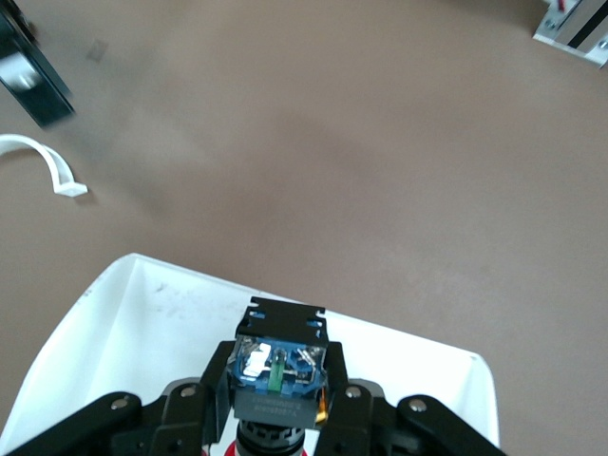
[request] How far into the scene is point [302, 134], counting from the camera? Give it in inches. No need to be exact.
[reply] I'd estimate 17 in.
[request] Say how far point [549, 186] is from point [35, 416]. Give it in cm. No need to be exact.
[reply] 48 cm
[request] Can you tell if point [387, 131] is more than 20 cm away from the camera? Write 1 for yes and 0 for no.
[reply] 1
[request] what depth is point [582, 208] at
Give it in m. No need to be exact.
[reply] It's about 0.38 m away.
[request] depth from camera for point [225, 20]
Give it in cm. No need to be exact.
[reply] Somewhere near 46 cm.
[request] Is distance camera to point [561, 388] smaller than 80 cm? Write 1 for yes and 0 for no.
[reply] 1
